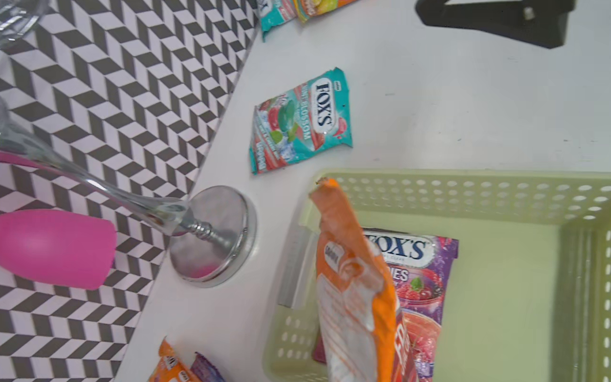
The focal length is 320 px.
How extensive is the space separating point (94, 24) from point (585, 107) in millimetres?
589

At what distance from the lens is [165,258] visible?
52.7cm

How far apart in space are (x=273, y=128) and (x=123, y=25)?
235mm

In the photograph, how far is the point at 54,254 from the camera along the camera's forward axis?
351mm

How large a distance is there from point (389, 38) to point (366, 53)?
0.038 metres

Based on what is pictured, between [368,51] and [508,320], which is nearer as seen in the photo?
[508,320]

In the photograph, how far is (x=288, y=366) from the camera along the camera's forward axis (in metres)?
0.299

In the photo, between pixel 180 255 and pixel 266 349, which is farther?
pixel 180 255

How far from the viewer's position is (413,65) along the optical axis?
46.2 centimetres

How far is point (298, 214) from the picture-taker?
17.44 inches

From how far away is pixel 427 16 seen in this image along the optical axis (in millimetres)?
213

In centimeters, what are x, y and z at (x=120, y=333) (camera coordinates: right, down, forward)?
(-28.4, 21.0, 49.3)

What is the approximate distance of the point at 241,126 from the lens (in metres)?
0.571

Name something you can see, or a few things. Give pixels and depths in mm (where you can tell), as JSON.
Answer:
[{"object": "pale green basket", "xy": [539, 329], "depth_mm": 257}, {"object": "orange candy bag", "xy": [353, 309]}]

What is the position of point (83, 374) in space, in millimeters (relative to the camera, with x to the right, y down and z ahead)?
(-317, 248, 454)

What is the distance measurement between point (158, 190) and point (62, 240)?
184 mm

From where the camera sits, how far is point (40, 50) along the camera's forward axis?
0.422m

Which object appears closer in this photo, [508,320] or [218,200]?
[508,320]
